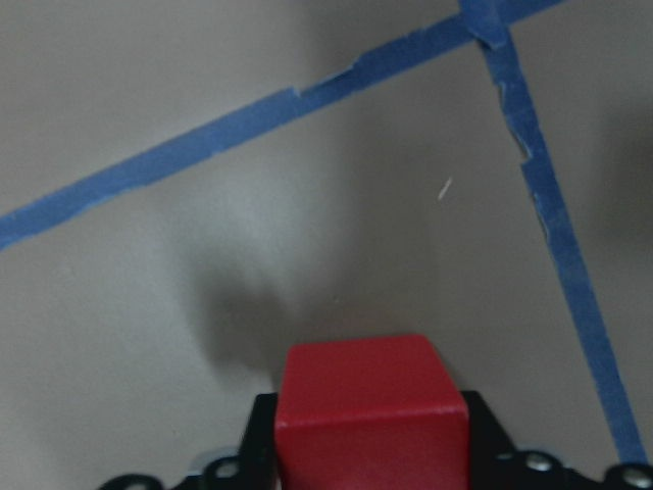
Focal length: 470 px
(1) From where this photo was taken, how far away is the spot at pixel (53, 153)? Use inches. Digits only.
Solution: 6.0
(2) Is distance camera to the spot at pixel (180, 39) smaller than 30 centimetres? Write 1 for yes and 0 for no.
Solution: 1
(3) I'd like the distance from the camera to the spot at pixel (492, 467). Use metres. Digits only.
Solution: 0.105
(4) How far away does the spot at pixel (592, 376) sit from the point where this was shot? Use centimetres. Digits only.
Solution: 17.1
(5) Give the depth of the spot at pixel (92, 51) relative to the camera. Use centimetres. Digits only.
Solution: 14.8
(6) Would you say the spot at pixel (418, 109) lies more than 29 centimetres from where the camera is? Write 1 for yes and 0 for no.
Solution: 0
